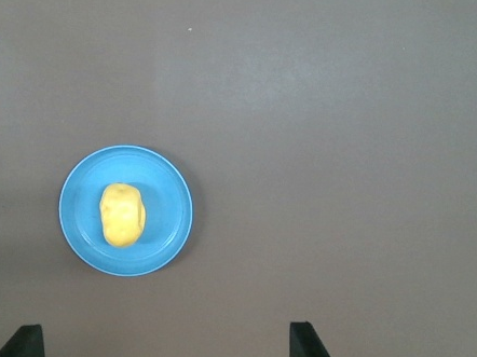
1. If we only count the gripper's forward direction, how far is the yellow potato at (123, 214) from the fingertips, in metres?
0.420 meters
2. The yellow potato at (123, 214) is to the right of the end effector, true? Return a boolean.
false
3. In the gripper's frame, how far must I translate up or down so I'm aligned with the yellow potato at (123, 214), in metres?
down: 0.039 meters
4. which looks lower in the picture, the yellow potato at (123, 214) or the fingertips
the fingertips
